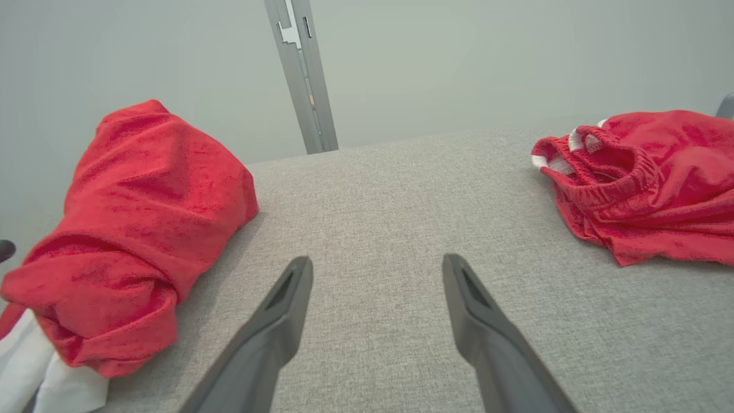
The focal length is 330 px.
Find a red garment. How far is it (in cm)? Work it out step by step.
Location: (161, 202)
Opposite edges: (61, 356), (201, 131)
Size in the image = √((201 − 61)² + (356 − 131)²) = 265 px
True size ≈ 17.1 cm
Distance = focal length × true size ÷ size in the image = 330 × 17.1 ÷ 265 = 21.3 cm
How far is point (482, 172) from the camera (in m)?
0.318
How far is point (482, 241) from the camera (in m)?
0.241
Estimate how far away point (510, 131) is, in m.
0.397
